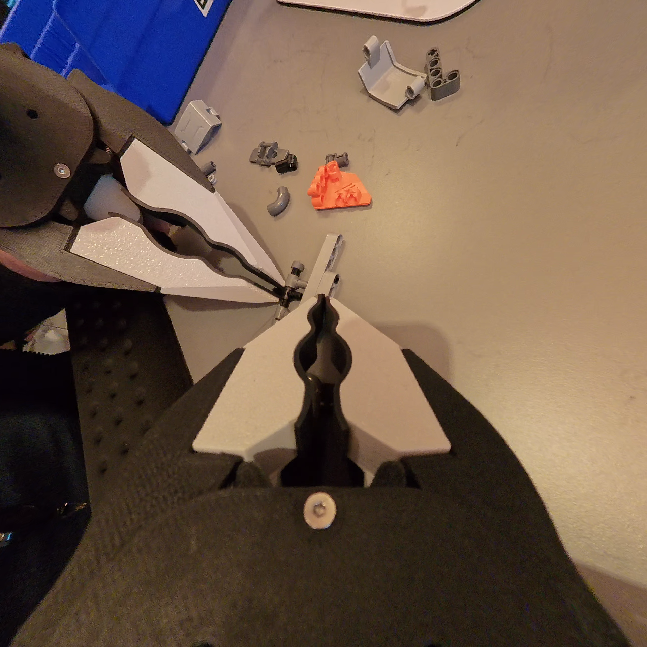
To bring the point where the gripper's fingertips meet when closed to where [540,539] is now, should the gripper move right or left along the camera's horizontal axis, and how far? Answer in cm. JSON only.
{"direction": "right", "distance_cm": 3.9}

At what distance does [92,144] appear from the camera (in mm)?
125

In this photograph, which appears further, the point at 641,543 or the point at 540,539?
the point at 641,543

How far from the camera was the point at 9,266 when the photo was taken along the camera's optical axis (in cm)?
17.4

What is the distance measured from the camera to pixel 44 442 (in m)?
0.212

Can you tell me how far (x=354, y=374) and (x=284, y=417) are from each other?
0.083 feet

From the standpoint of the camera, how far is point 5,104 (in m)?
0.113

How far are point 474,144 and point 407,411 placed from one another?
15.2cm

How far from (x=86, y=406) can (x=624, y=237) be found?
13.12 inches

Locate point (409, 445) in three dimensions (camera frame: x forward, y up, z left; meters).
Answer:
(0.065, -0.029, -0.021)

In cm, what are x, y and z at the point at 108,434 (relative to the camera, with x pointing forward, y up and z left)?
(18.9, -7.7, 14.9)

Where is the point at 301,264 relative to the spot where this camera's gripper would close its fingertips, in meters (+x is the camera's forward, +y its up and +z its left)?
(0.020, 0.022, 0.015)

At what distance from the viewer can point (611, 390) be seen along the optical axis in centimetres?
10.1

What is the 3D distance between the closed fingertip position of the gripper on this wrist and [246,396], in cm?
8.7

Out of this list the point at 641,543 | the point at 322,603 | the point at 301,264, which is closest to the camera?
the point at 322,603

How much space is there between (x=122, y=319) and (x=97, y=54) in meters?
0.227

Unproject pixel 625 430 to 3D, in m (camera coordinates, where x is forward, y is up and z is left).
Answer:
(0.097, -0.038, -0.107)

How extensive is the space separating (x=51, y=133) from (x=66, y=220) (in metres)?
0.036

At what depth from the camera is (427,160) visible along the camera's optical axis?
0.156m

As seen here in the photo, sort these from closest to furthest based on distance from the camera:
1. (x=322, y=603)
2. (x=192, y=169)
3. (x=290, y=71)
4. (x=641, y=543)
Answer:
(x=322, y=603) < (x=641, y=543) < (x=192, y=169) < (x=290, y=71)

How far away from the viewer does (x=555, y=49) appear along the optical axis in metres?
0.139

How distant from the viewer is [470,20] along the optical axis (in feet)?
0.541

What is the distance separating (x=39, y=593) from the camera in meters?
0.167

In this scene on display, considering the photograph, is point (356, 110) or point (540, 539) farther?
point (356, 110)

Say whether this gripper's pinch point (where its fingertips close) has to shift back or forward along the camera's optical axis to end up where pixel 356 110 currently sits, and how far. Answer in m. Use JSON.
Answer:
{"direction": "forward", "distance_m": 0.036}

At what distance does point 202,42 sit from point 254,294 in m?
0.330
